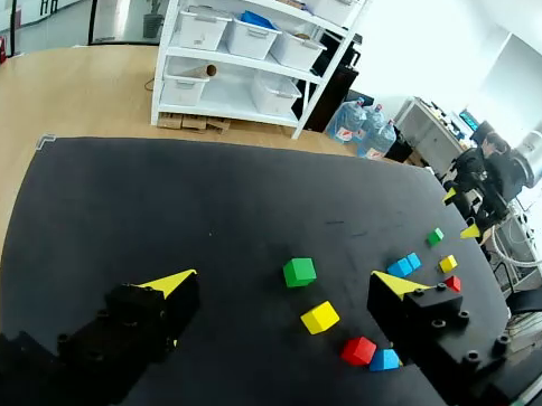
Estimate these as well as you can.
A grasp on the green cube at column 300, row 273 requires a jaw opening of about 4 centimetres.
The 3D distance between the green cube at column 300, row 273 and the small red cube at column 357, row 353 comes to 13 centimetres.
